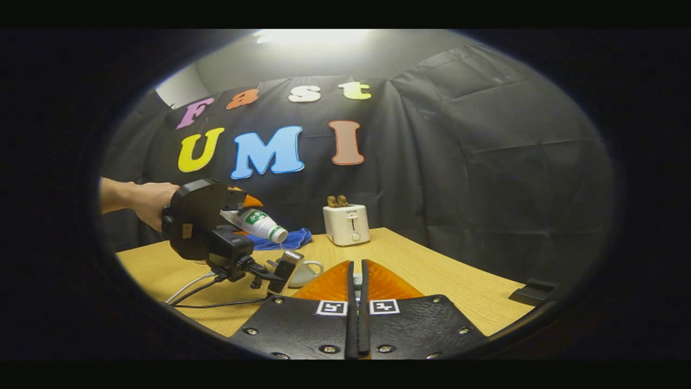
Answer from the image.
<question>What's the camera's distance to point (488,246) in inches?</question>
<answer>Maybe 16.6 inches.</answer>
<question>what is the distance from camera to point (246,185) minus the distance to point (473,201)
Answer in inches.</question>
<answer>It's 8.3 inches farther away.</answer>
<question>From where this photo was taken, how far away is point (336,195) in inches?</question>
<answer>Roughly 30.5 inches.</answer>
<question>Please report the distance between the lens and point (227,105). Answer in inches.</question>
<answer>About 30.2 inches.</answer>
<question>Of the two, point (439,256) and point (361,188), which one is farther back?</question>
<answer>Point (361,188), I'd say.</answer>
